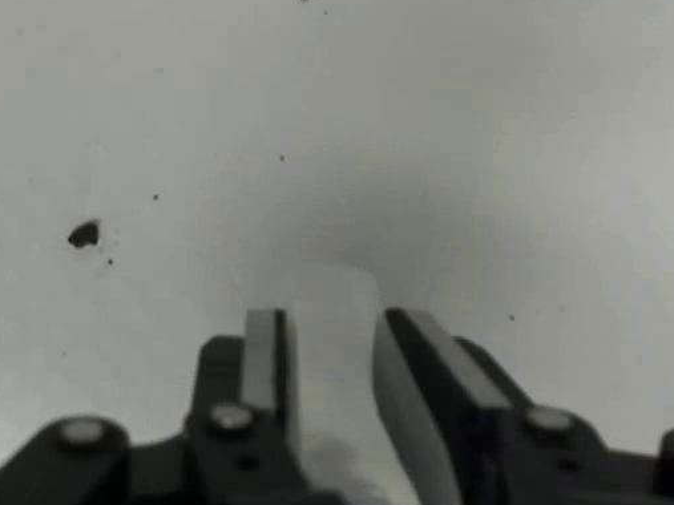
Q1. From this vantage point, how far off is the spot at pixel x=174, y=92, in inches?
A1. Estimated at 11.8 inches.

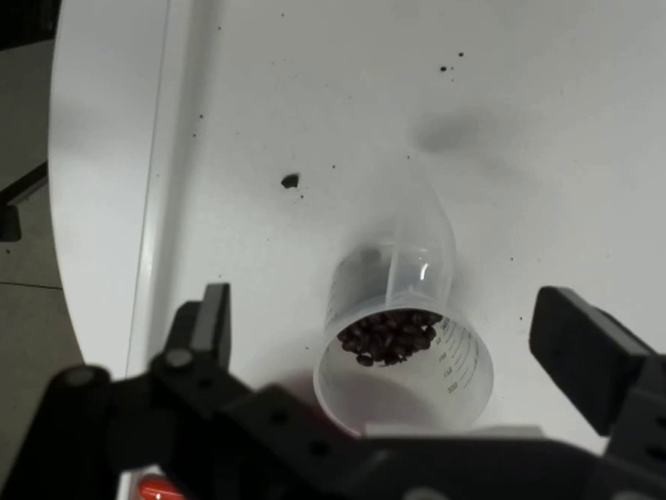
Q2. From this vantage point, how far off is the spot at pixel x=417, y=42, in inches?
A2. Estimated at 11.3 inches.

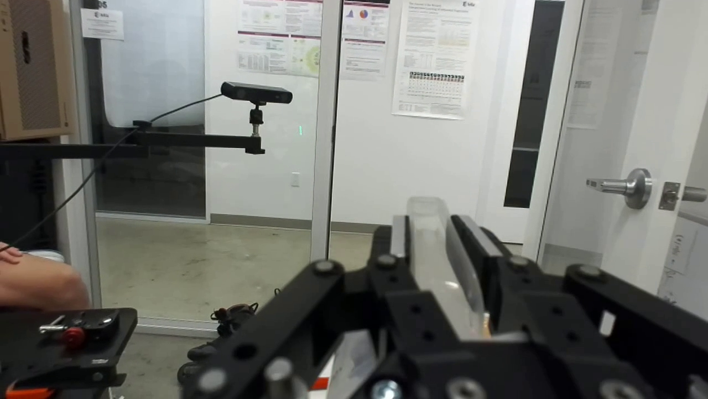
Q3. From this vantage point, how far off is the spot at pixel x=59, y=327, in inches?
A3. Estimated at 19.9 inches.

